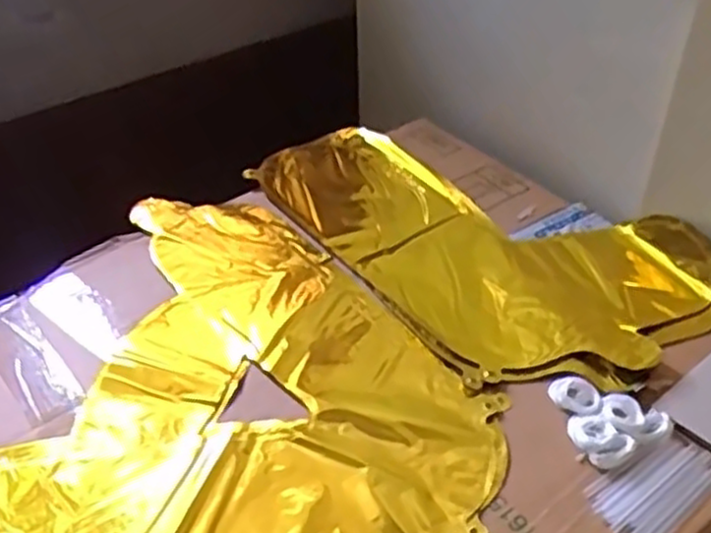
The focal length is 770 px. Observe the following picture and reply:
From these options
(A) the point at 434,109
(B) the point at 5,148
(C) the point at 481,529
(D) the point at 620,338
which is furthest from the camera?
(A) the point at 434,109

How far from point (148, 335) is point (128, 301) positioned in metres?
0.065

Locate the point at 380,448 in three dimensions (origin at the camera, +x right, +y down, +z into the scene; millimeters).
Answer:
(16, 121, 506)

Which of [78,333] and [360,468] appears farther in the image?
[78,333]

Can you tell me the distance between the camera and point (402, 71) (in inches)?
44.44

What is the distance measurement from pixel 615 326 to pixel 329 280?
22.7 cm

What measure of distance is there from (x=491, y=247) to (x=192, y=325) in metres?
0.263

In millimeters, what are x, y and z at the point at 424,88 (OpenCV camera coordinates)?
(103, -266, 1154)

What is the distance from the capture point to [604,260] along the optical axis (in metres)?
0.667

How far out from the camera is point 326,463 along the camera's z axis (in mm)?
497

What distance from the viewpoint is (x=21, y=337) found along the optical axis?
2.008ft

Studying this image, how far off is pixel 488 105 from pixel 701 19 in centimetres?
62.0

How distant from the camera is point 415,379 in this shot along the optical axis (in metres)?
0.554

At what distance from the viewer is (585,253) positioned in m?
0.670

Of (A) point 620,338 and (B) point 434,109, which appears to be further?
(B) point 434,109

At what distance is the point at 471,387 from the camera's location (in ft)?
1.803

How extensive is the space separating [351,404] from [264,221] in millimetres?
232

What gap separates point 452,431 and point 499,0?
0.751 metres

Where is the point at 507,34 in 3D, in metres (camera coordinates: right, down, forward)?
(0.219, -0.332, 1.108)

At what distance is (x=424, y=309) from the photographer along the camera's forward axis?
0.615 m

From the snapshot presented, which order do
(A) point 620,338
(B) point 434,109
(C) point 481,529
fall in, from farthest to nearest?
(B) point 434,109 → (A) point 620,338 → (C) point 481,529

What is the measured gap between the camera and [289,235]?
0.685m

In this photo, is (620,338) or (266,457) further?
(620,338)
